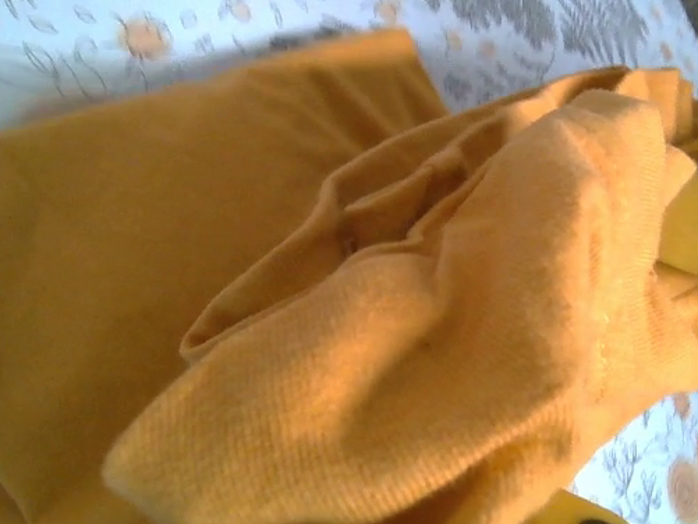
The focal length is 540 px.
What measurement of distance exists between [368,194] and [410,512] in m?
0.11

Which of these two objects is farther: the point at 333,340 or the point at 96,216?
the point at 96,216

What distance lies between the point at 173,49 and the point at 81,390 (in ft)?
0.45

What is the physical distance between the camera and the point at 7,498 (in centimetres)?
14.7

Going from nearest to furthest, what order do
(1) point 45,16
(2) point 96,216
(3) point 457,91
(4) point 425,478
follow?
1. (4) point 425,478
2. (2) point 96,216
3. (1) point 45,16
4. (3) point 457,91

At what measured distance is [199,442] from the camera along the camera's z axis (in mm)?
68

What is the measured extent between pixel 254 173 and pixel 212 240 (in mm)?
31

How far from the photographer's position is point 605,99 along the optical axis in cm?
10.5

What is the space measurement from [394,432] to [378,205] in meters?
0.09

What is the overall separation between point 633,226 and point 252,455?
0.248ft

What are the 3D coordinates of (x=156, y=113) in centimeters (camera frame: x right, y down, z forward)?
(-6.6, -5.1, 19.0)

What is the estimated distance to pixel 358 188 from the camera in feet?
0.54

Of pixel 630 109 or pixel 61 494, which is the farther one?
pixel 61 494

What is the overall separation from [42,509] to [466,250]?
0.431ft

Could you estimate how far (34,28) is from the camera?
19.2 cm

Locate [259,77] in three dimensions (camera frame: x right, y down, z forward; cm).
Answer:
(-3.5, -7.2, 21.5)

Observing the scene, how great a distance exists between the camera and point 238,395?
2.77 inches

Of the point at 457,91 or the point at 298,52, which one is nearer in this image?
the point at 298,52

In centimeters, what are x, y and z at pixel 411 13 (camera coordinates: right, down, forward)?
(3.6, -14.0, 30.4)

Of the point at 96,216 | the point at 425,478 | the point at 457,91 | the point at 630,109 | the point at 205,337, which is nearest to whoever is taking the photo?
the point at 425,478

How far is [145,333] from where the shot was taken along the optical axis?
0.544ft

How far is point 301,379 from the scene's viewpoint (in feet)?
0.23

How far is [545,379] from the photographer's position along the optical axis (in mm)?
68
